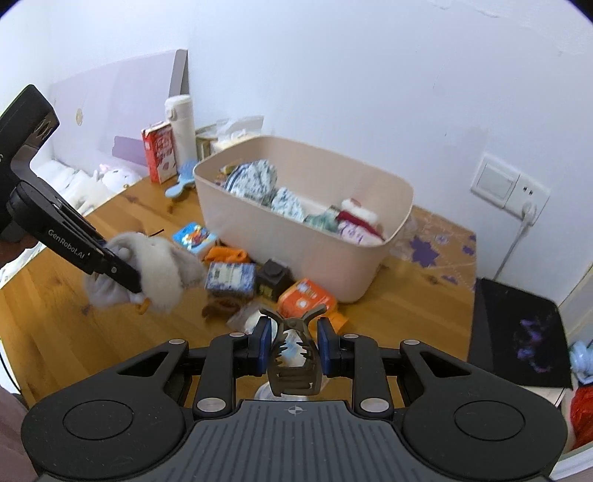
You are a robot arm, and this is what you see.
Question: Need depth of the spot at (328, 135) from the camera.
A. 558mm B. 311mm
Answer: A. 558mm

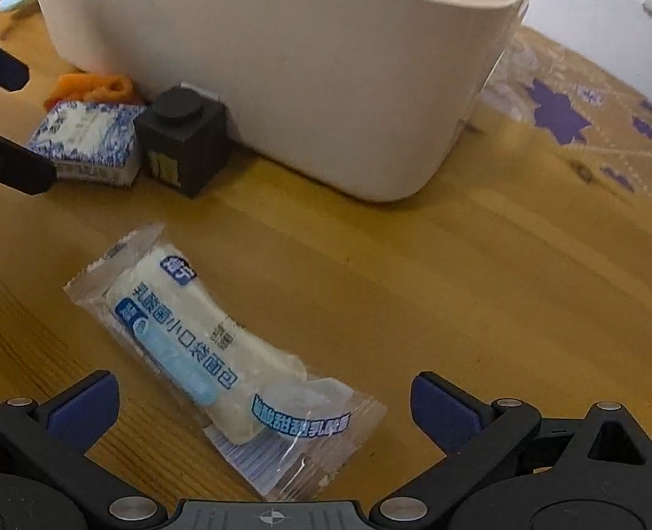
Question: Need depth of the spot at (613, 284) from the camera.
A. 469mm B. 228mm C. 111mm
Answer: B. 228mm

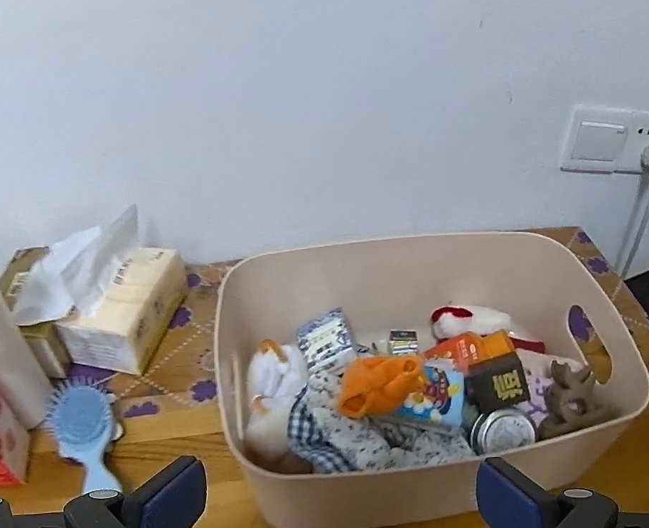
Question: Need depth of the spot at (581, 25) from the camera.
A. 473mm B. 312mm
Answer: A. 473mm

